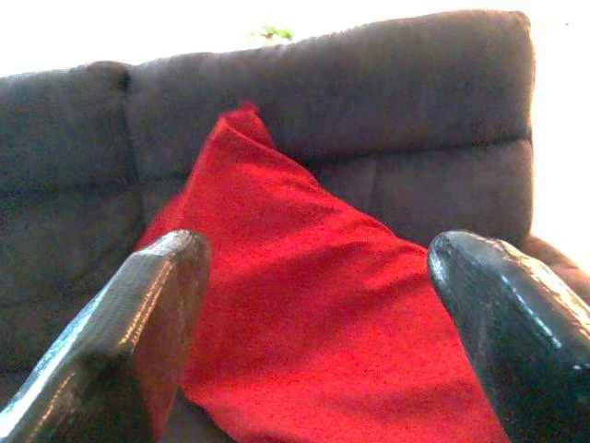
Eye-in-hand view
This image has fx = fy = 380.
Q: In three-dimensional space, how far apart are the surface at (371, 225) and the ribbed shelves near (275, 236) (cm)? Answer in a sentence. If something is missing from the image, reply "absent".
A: absent
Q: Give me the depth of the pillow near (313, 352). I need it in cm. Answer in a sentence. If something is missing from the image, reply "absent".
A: The camera is 46.8 cm from the pillow near (313, 352).
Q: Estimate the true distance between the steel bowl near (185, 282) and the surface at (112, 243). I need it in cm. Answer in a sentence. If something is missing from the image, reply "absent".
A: absent
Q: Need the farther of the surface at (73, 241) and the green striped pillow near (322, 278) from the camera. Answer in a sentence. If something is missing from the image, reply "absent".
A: absent
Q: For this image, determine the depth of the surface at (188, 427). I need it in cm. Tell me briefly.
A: 49.6 cm.
